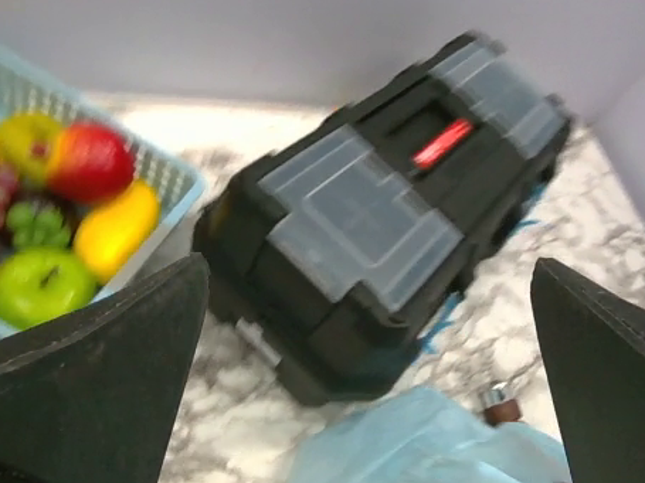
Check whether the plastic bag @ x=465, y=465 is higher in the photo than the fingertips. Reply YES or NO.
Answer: NO.
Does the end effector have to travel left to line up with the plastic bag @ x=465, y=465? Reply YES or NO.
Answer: NO
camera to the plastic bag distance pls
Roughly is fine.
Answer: Close to 309 mm.
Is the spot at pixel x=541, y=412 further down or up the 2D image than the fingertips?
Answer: The spot at pixel x=541, y=412 is further down in the 2D image.
